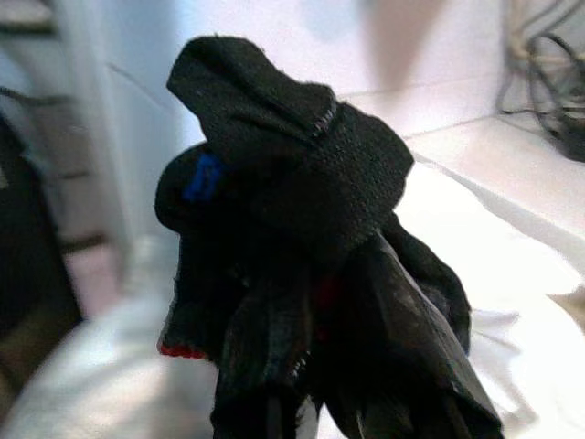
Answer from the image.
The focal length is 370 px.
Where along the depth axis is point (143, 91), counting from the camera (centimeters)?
24.6 cm
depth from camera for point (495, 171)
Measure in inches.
12.1 in
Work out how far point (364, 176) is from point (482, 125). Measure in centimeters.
38.0 cm
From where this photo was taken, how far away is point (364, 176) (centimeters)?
6.3 cm
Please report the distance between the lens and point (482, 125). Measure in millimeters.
381 mm
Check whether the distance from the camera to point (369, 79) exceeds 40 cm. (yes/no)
no
